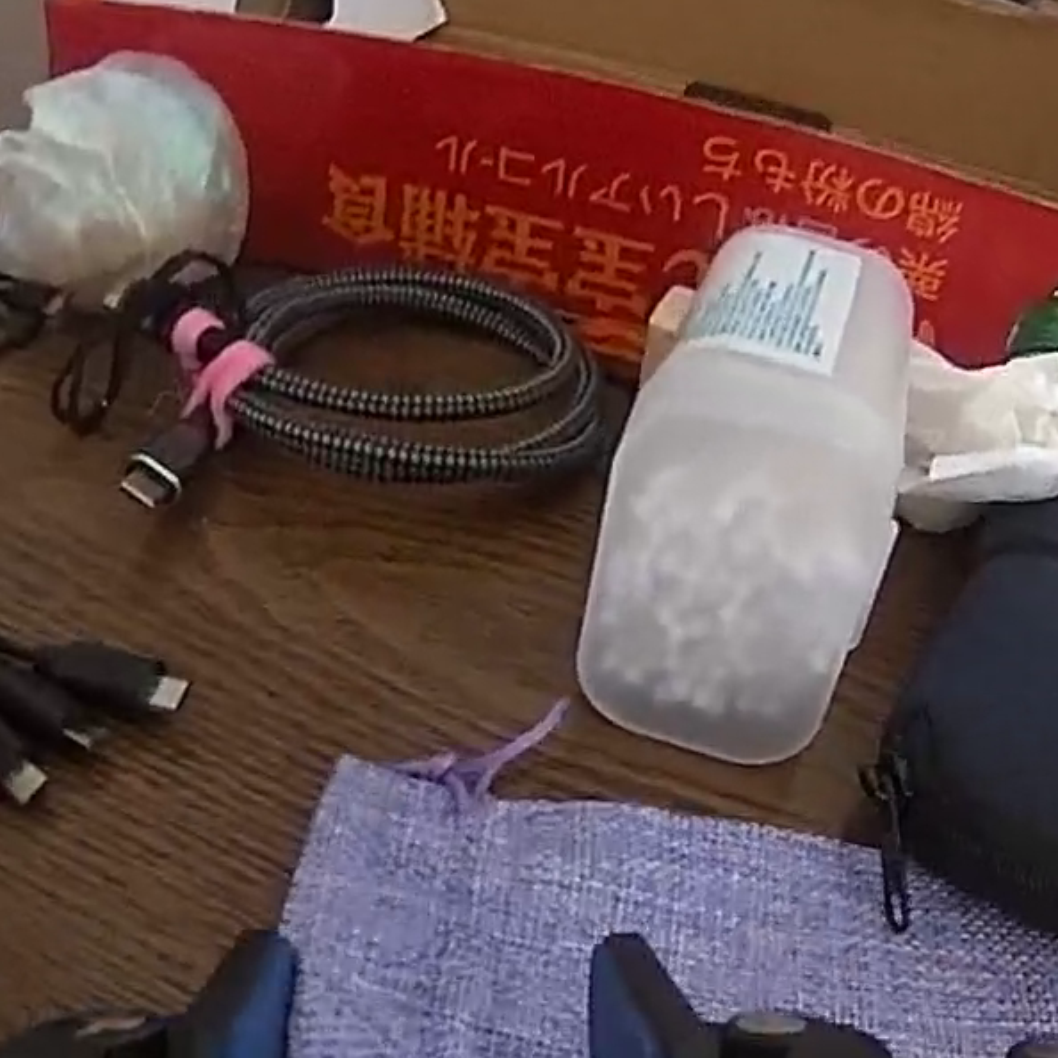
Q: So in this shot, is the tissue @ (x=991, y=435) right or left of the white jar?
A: Right
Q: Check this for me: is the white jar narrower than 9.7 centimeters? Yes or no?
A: Yes
